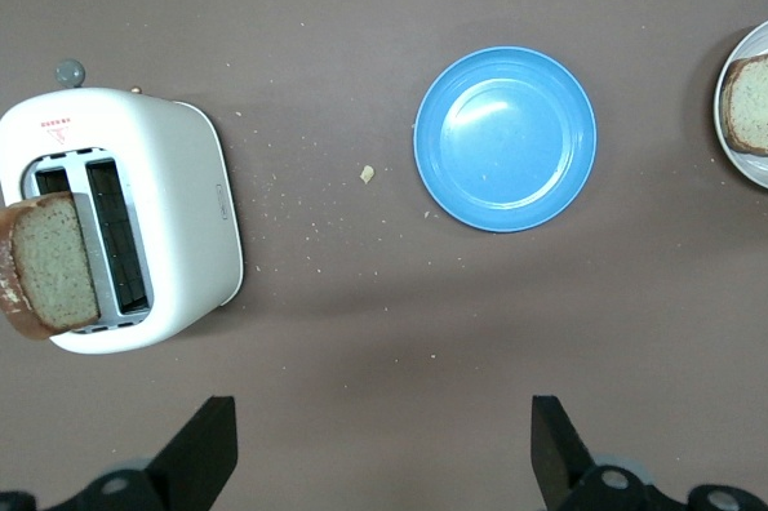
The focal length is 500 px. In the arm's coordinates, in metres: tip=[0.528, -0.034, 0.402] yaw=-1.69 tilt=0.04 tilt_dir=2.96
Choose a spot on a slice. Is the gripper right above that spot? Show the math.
Slice: pixel (47, 289)
Spot straight below the gripper: (409, 226)
Gap right in the image ≈ -0.262 m
Gap up in the image ≈ -0.013 m
Image right, in the arm's axes = (cos(yaw), sin(yaw)) = (cos(-1.69), sin(-1.69)) = (-0.119, -0.993)
Image up, in the arm's axes = (-sin(yaw), cos(yaw)) = (0.993, -0.119)
Move = gap right × image right + gap up × image up = -0.262 × (-0.119, -0.993) + (-0.013) × (0.993, -0.119) = (0.018, 0.262) m
Target = tip + move = (0.528, -0.034) + (0.018, 0.262) = (0.546, 0.228) m
Length of the move = √(0.018² + 0.262²) = 0.263 m
Lined up (within 0.02 m)? 0.263 ≥ 0.02, so no
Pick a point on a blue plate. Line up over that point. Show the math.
Blue plate: pixel (506, 127)
Spot straight below the gripper: (409, 226)
Gap right in the image ≈ 0.109 m
Gap up in the image ≈ 0.110 m
Image right, in the arm's axes = (cos(yaw), sin(yaw)) = (cos(-1.69), sin(-1.69)) = (-0.119, -0.993)
Image up, in the arm's axes = (-sin(yaw), cos(yaw)) = (0.993, -0.119)
Move = gap right × image right + gap up × image up = 0.109 × (-0.119, -0.993) + 0.110 × (0.993, -0.119) = (0.096, -0.121) m
Target = tip + move = (0.528, -0.034) + (0.096, -0.121) = (0.624, -0.155) m
Length of the move = √(0.096² + (-0.121)²) = 0.154 m
Lined up before moving (within 0.02 m)? 0.154 ≥ 0.02, so no
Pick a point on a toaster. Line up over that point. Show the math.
Toaster: pixel (138, 159)
Spot straight below the gripper: (409, 226)
Gap right in the image ≈ -0.216 m
Gap up in the image ≈ 0.081 m
Image right, in the arm's axes = (cos(yaw), sin(yaw)) = (cos(-1.69), sin(-1.69)) = (-0.119, -0.993)
Image up, in the arm's axes = (-sin(yaw), cos(yaw)) = (0.993, -0.119)
Move = gap right × image right + gap up × image up = -0.216 × (-0.119, -0.993) + 0.081 × (0.993, -0.119) = (0.106, 0.205) m
Target = tip + move = (0.528, -0.034) + (0.106, 0.205) = (0.634, 0.171) m
Length of the move = √(0.106² + 0.205²) = 0.231 m
Lined up before moving (within 0.02 m)? 0.231 ≥ 0.02, so no
